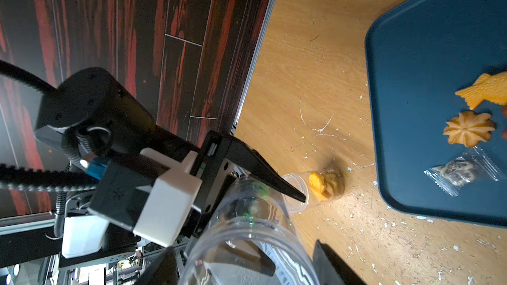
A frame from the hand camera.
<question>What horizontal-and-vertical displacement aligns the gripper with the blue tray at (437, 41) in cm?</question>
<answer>Right 27.6 centimeters / up 9.7 centimeters.</answer>
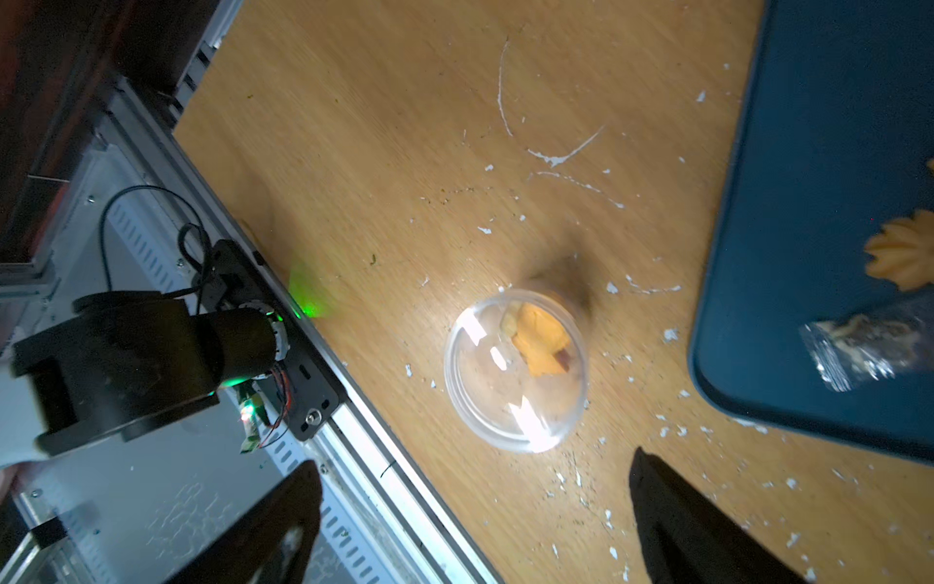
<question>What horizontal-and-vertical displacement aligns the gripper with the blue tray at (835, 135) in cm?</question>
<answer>Right 21.5 centimeters / up 7.8 centimeters.</answer>
